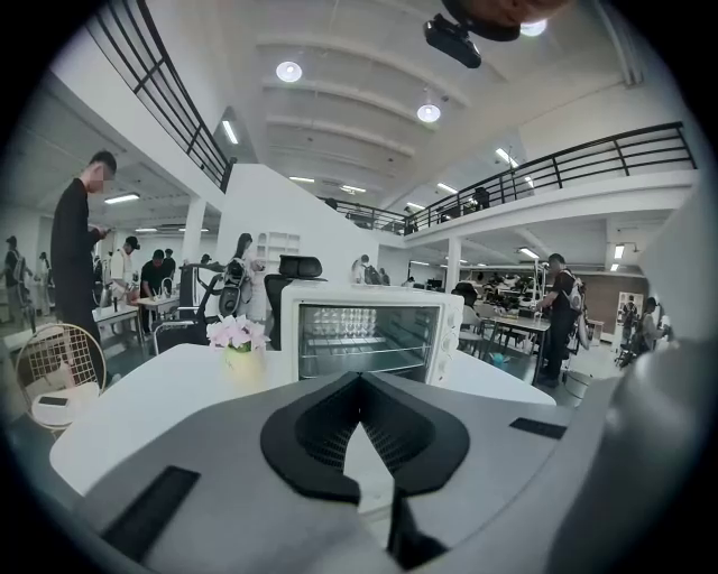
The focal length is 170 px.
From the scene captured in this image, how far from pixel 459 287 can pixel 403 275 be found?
196.85 inches

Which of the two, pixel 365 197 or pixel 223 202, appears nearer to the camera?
pixel 223 202

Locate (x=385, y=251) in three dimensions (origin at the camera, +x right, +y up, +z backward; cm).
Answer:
(122.3, 164.6, -755.2)

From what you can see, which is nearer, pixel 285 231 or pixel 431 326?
pixel 431 326

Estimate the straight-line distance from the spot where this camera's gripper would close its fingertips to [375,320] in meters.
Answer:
0.519

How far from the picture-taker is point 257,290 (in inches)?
136.71

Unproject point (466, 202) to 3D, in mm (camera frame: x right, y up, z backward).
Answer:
(3107, 2473, -4100)

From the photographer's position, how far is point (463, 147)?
140.09 inches

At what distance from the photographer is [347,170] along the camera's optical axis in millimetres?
6901

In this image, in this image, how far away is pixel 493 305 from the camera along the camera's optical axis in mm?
3101

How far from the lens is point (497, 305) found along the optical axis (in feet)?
9.960

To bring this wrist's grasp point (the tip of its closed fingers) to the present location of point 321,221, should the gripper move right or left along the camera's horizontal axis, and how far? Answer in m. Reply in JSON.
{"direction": "left", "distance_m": 0.926}

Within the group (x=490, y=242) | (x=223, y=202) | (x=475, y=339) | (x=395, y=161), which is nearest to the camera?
(x=475, y=339)

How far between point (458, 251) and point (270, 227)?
482.1 cm

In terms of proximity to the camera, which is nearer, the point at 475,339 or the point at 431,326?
the point at 431,326

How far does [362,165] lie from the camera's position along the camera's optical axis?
647.2cm

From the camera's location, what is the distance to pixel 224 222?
325.9 centimetres

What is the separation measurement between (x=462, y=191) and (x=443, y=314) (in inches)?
207.21

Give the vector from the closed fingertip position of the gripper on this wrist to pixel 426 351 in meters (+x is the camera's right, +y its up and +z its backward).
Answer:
(0.172, -0.115, -0.303)

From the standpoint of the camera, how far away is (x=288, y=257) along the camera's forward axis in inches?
46.69

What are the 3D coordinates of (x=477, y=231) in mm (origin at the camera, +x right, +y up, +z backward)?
(2838, 1347, -3449)

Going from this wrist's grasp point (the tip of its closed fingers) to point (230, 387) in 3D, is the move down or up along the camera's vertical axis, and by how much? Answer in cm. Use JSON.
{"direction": "down", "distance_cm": 21.3}

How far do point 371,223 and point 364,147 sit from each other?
3.098 m

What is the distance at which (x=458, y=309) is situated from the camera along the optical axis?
1.303 ft

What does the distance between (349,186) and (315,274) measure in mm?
8367

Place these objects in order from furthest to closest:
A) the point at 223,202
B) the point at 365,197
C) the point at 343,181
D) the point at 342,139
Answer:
the point at 365,197
the point at 343,181
the point at 342,139
the point at 223,202

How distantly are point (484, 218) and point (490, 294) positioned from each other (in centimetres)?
178.1
